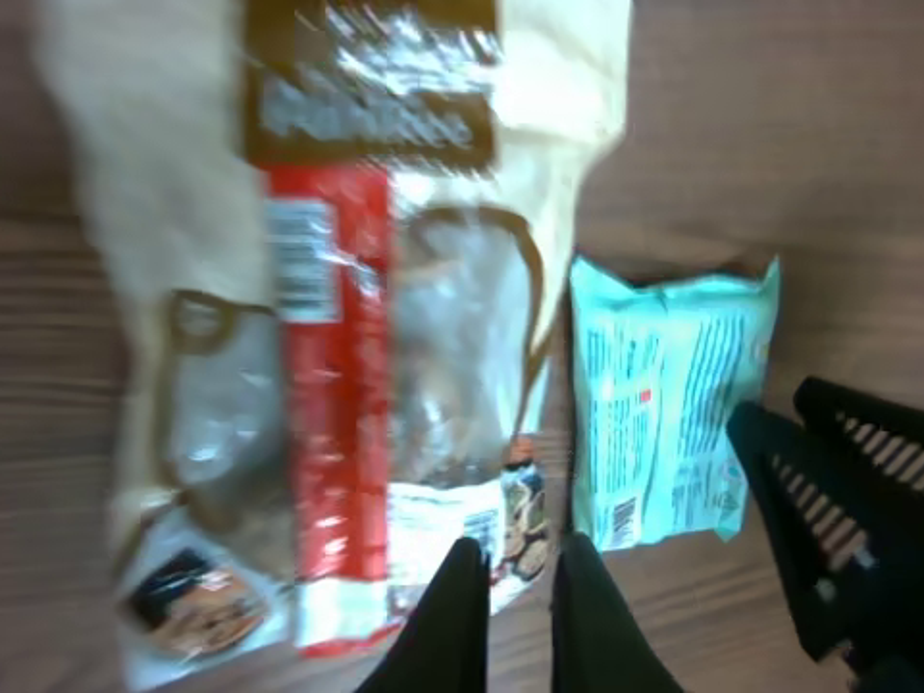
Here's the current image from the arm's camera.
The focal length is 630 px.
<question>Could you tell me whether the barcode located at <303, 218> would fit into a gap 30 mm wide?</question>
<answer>Yep</answer>
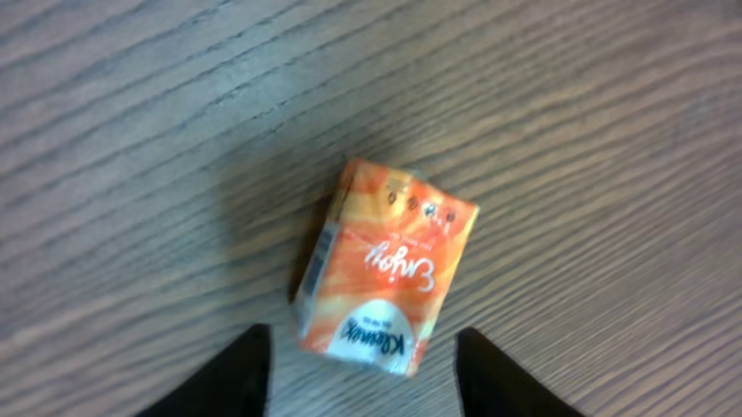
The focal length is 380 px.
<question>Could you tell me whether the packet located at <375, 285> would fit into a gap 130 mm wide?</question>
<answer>Yep</answer>
